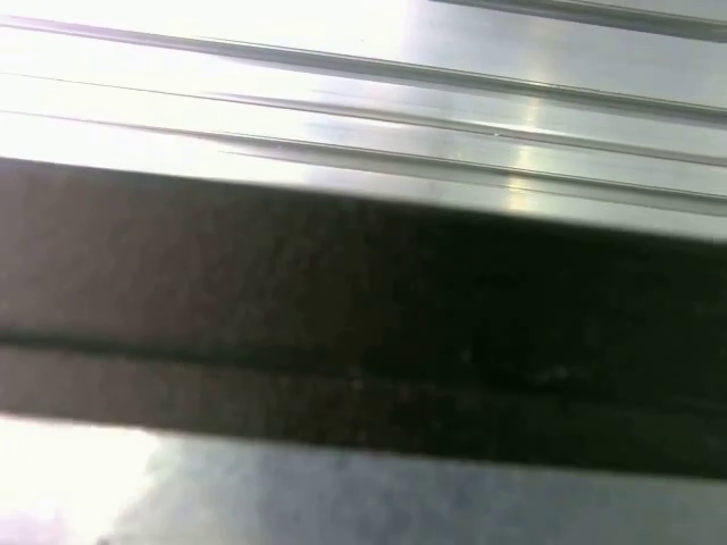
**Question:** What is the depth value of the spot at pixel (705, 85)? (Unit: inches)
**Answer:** 8.0 inches

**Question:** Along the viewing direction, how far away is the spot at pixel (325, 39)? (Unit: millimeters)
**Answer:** 197 millimeters

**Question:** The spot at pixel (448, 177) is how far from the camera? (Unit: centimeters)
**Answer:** 20.1 centimeters

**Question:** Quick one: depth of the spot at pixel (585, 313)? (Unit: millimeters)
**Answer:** 198 millimeters

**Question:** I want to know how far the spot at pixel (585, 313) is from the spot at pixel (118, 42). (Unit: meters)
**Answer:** 0.236 meters

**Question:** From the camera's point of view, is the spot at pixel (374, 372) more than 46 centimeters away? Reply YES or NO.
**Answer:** NO

